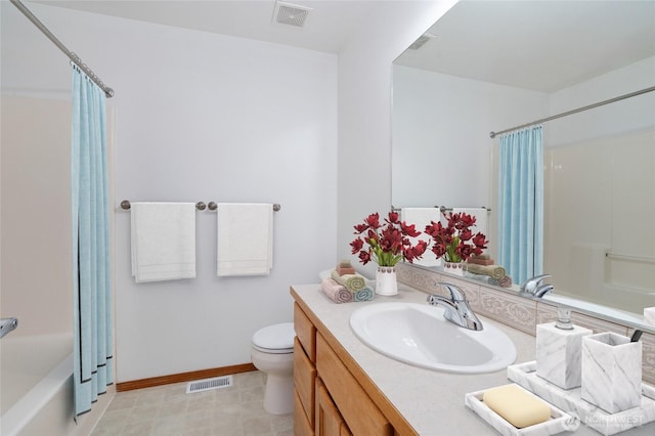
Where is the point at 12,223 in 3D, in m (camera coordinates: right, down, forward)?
(-1.73, 0.03, 1.73)

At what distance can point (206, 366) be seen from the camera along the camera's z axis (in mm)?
2188

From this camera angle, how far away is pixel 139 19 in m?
2.01

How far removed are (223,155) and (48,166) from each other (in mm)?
982

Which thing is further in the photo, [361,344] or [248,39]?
[248,39]

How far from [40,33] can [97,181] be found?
1050 millimetres

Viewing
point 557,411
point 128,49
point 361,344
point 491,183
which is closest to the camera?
point 557,411

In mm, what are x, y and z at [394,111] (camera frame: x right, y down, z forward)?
(359, -573, 1689)

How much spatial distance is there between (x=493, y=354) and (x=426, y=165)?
36.4 inches

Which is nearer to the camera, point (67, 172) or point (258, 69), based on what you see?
point (67, 172)

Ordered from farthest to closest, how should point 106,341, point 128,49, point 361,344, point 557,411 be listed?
point 128,49, point 106,341, point 361,344, point 557,411

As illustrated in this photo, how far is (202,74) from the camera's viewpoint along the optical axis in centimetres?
215

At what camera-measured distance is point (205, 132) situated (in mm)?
2160

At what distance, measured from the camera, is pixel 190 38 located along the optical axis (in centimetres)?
212

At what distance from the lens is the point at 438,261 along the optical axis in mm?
1378

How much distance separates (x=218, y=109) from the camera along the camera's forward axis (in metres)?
2.19

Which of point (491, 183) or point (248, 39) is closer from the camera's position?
point (491, 183)

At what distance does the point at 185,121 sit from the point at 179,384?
5.78 ft

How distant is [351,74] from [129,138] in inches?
60.3

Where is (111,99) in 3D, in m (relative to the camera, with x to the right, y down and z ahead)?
(-1.36, -0.75, 1.99)

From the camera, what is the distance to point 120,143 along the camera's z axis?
200 cm

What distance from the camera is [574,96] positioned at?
89 cm

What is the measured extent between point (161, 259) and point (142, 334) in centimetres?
51
